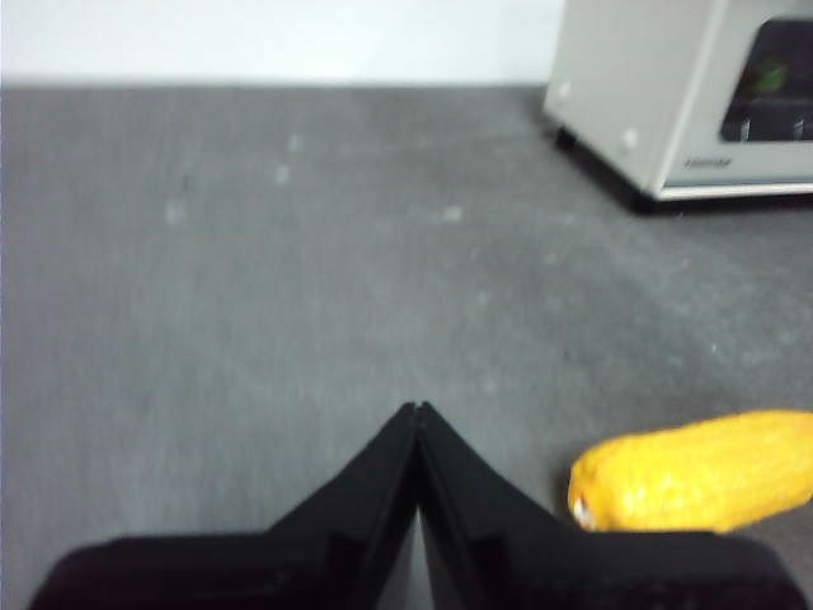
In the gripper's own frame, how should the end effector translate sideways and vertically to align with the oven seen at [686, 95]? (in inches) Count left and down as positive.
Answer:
-7, -3
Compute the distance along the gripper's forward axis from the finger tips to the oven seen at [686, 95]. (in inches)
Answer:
13
